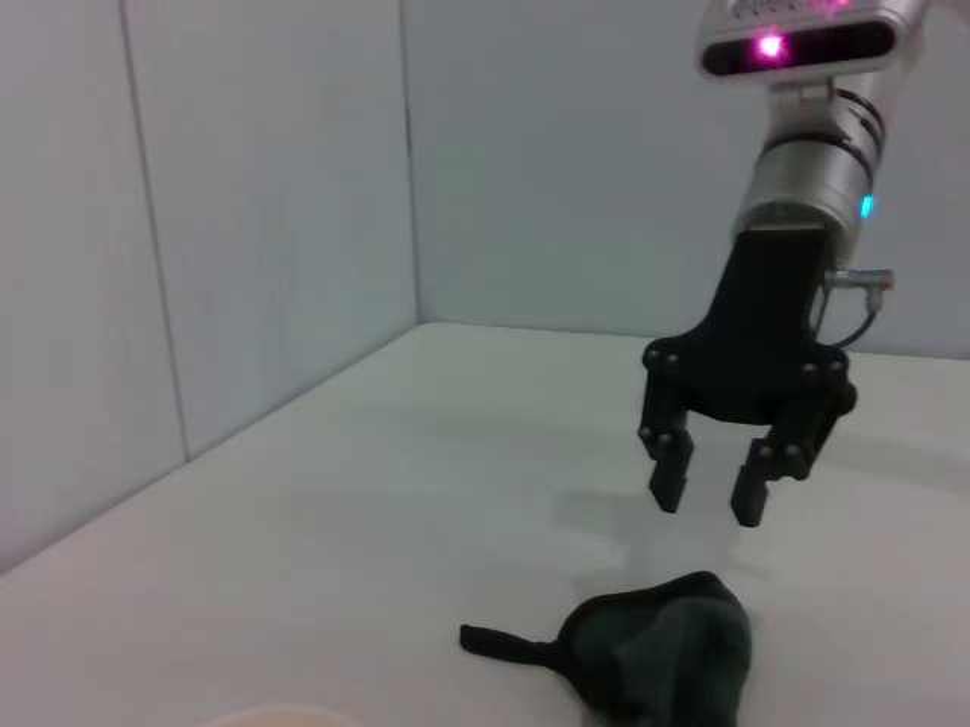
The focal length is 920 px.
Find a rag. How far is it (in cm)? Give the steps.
Location: (655, 653)
Endpoints: (463, 648), (750, 648)
Size in pixels = 750 - 463 = 287 px
Physical size ≈ 13.0 cm
Depth = focal length · physical size / size in pixels = 920 · 13.0 / 287 = 41.7 cm
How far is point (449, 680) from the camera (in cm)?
41.5
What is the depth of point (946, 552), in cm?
51.6
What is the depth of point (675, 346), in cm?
43.7
